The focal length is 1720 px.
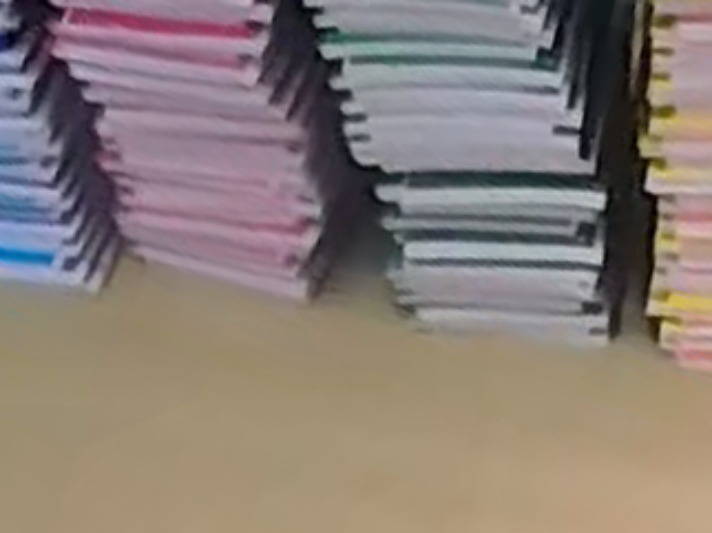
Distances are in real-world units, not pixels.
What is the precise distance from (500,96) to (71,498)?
0.857ft

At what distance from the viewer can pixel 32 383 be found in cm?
77.7

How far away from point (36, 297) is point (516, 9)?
0.302 metres

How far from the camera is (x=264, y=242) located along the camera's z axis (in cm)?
76.7

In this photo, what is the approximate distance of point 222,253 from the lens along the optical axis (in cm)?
79.3

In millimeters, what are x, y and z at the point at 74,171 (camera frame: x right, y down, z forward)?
(-125, -43, 778)

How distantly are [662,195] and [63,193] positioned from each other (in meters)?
0.278

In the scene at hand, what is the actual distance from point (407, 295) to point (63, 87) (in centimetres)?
17.1

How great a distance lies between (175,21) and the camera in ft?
2.211

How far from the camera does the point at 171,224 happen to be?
780 mm

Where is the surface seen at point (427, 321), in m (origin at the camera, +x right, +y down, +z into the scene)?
(0.032, 0.024, 0.764)

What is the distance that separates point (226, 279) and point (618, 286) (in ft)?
0.621

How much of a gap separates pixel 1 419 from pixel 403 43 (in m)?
0.258

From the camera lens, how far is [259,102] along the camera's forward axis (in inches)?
27.05

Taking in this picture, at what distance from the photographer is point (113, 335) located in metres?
0.796

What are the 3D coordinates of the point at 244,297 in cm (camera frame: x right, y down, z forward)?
(-5.1, 1.4, 80.8)

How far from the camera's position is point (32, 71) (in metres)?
0.727

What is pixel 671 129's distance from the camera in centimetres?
64.4
